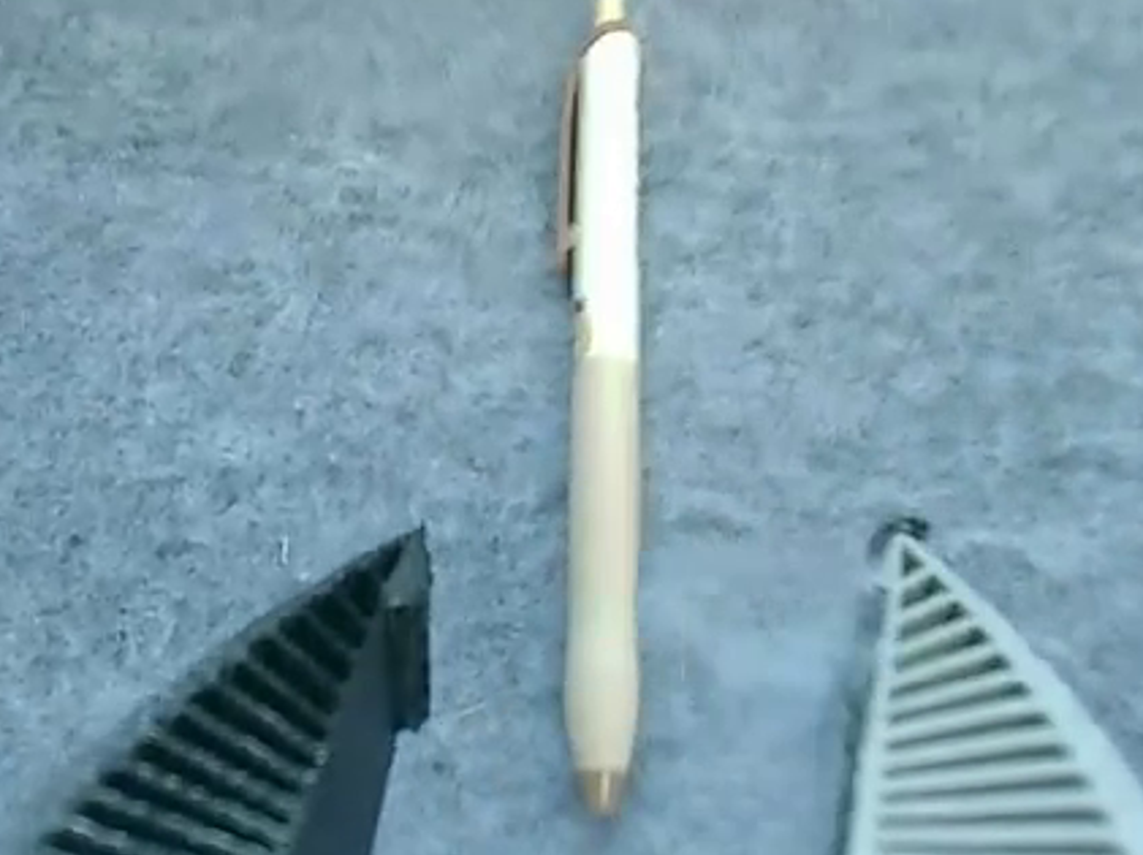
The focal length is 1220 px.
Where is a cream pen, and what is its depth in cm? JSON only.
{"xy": [606, 408], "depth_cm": 18.8}
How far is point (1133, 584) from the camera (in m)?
0.171
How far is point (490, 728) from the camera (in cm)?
18.2
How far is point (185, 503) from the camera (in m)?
0.207
